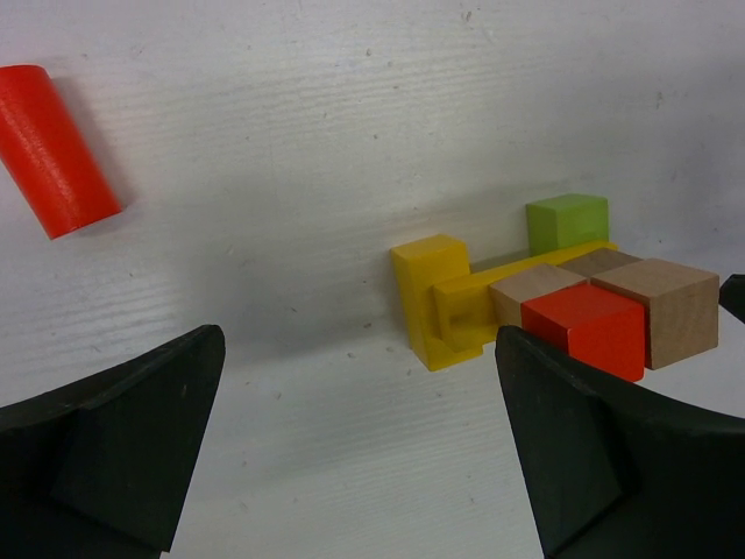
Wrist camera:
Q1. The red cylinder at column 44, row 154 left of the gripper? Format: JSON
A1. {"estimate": true}

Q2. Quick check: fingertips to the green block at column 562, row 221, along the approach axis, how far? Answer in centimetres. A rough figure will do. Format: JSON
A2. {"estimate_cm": 6}

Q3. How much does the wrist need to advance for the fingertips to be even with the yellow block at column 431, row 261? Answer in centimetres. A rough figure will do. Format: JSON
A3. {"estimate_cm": 4}

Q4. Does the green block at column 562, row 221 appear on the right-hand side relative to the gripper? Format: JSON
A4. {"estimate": true}

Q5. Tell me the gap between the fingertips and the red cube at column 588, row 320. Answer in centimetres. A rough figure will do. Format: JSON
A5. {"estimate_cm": 7}

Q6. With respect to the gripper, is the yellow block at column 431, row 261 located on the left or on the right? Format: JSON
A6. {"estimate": "right"}

